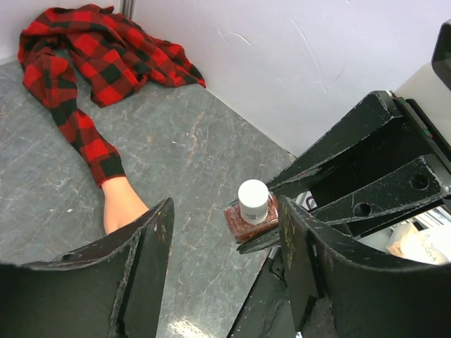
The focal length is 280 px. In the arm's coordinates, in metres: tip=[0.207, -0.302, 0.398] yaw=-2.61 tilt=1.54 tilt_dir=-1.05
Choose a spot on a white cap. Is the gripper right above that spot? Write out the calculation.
White cap: pixel (252, 191)
Where the gripper would land: (226, 204)
Error right in the picture ≈ 0.009 m
Error up in the picture ≈ 0.001 m
Picture right, in the arm's axes = (cos(yaw), sin(yaw)) = (cos(-2.61), sin(-2.61)) = (-0.862, -0.507)
Picture up, in the arm's axes = (-sin(yaw), cos(yaw)) = (0.507, -0.862)
Move = error right · picture right + error up · picture up = 0.009 · (-0.862, -0.507) + 0.001 · (0.507, -0.862) = (-0.007, -0.005) m
Goal = tip + move = (0.207, -0.302) + (-0.007, -0.005) = (0.200, -0.307) m
Distance to move = √((-0.007)² + (-0.005)²) = 0.009 m
Lined up (within 0.02 m)? 0.009 < 0.02, so yes
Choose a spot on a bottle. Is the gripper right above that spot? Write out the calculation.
Bottle: pixel (252, 215)
Where the gripper would land: (226, 204)
Error right in the picture ≈ 0.015 m
Error up in the picture ≈ -0.004 m
Picture right, in the arm's axes = (cos(yaw), sin(yaw)) = (cos(-2.61), sin(-2.61)) = (-0.862, -0.507)
Picture up, in the arm's axes = (-sin(yaw), cos(yaw)) = (0.507, -0.862)
Move = error right · picture right + error up · picture up = 0.015 · (-0.862, -0.507) + (-0.004) · (0.507, -0.862) = (-0.015, -0.004) m
Goal = tip + move = (0.207, -0.302) + (-0.015, -0.004) = (0.192, -0.306) m
Distance to move = √((-0.015)² + (-0.004)²) = 0.016 m
Lined up (within 0.02 m)? 0.016 < 0.02, so yes
